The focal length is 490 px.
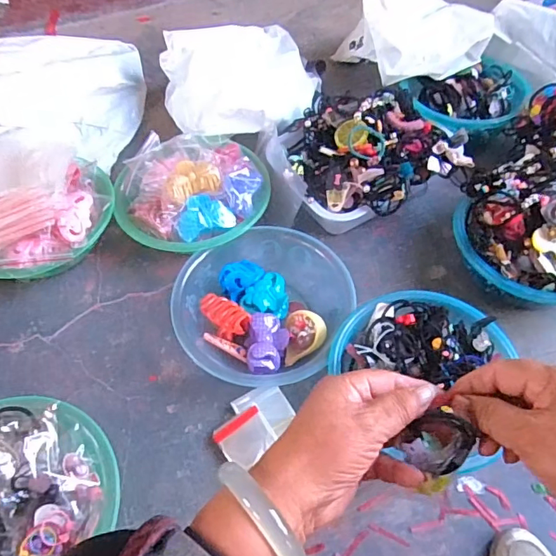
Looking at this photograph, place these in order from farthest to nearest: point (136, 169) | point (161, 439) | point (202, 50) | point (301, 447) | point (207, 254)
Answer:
point (202, 50), point (136, 169), point (207, 254), point (161, 439), point (301, 447)

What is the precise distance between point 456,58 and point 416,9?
12.0 centimetres

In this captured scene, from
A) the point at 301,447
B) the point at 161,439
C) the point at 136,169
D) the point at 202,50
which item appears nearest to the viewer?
the point at 301,447

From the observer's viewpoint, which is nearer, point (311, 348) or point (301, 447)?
point (301, 447)

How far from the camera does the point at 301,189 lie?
0.74 meters

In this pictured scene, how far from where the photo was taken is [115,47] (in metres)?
1.00

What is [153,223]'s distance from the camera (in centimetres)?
71.7

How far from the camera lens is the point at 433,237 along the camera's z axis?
79.5 centimetres

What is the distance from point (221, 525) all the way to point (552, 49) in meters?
1.00

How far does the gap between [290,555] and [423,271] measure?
22.43 inches

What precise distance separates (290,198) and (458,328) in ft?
1.03

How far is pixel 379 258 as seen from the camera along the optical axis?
2.555 feet

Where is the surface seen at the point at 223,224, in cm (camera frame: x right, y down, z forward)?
(-7.9, -7.8, 71.2)

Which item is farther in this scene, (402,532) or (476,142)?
(476,142)

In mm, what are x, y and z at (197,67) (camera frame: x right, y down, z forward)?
(-143, -371, 866)

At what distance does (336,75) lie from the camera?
107.9cm

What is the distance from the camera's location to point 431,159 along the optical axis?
2.450 ft

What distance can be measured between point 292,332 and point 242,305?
0.08 meters

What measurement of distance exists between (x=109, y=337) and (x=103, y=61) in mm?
566

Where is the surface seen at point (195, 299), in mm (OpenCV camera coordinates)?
(-116, 30, 688)

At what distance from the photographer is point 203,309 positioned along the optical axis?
26.88 inches

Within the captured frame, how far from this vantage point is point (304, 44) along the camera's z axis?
1.12m

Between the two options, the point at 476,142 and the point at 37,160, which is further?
the point at 476,142
